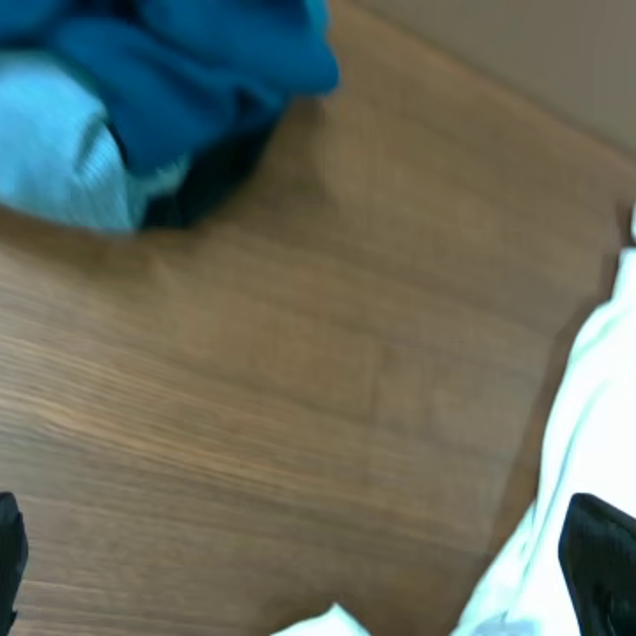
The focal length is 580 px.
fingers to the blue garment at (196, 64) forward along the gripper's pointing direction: 187 mm
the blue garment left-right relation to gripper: left
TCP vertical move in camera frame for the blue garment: up
